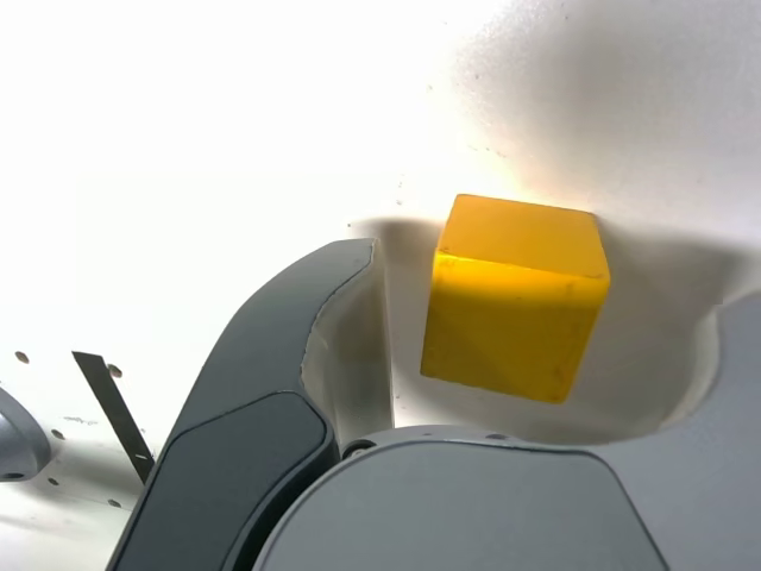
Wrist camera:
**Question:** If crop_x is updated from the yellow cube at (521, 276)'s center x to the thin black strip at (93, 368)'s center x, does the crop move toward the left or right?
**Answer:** left

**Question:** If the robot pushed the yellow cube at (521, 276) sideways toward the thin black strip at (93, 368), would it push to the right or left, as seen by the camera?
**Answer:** left

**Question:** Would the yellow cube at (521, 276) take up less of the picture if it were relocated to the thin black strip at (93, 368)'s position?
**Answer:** yes

